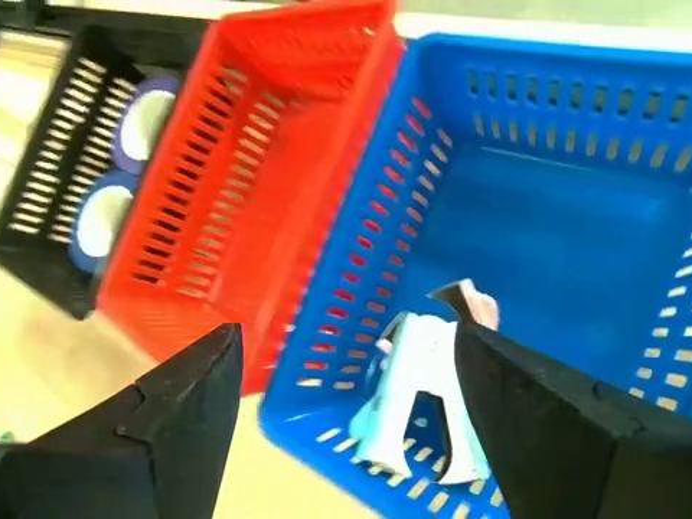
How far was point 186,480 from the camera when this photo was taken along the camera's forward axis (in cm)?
7.0

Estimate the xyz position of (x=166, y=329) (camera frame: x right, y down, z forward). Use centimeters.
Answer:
(-7.9, 3.1, 20.0)

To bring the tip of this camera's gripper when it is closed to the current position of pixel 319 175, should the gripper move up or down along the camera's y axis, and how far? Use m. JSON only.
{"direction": "up", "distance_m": 0.046}

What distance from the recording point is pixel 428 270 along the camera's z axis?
202 millimetres

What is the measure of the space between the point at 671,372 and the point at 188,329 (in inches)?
6.98

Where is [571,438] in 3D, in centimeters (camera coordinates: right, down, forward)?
(3.2, 2.6, 6.9)

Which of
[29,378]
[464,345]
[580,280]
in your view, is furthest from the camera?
[29,378]

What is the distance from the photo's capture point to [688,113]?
0.14 metres

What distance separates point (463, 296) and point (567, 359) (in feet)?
0.14

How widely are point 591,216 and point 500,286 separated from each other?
0.04m

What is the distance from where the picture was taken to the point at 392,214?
0.19 meters

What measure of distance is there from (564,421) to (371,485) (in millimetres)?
90

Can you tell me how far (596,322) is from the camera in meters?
0.17

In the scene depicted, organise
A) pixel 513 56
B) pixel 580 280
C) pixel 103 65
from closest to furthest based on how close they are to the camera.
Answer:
1. pixel 513 56
2. pixel 580 280
3. pixel 103 65

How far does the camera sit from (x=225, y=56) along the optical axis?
225mm

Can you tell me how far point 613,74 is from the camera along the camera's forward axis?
0.14m

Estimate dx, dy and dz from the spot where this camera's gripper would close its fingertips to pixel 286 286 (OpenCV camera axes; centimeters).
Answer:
(-2.2, -1.0, 4.3)

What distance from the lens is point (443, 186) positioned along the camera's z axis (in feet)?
0.68

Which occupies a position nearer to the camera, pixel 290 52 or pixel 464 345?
pixel 464 345

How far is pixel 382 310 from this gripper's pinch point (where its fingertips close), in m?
0.09

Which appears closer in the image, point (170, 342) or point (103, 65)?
point (170, 342)

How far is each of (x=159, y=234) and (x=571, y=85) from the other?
18.5cm

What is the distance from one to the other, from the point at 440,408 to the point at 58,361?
260 millimetres

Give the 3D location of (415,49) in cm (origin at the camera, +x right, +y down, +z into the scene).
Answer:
(2.4, -7.3, 16.4)

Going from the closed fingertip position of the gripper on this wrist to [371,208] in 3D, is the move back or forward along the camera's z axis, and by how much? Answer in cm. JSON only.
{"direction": "forward", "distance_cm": 6.4}

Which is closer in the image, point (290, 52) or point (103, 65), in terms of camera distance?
point (290, 52)

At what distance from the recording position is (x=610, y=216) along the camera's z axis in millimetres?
178
